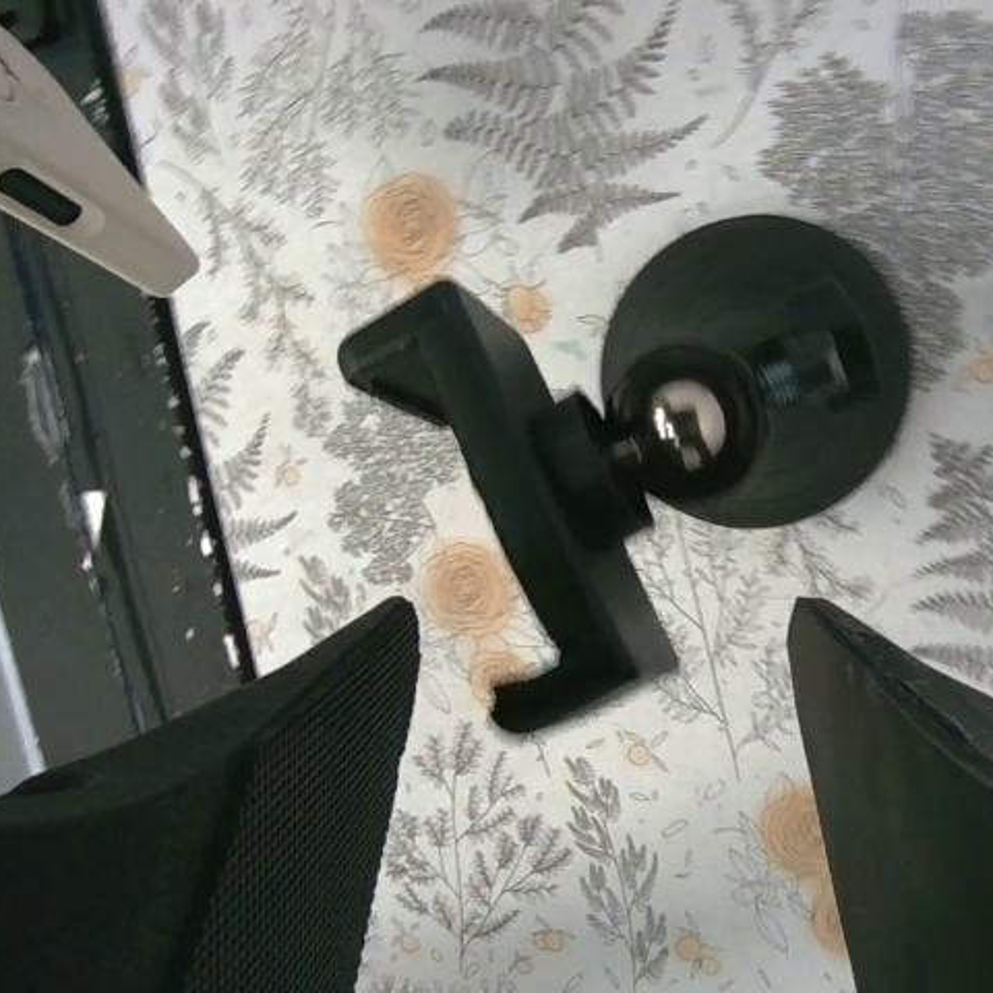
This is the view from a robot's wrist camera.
Question: how much further does the gripper need to advance to be level with the cradle at (522, 466)
(in cm) Round it.
Answer: ~1cm

Question: The cradle at (522, 466), left of the hand or right of it?
Answer: left

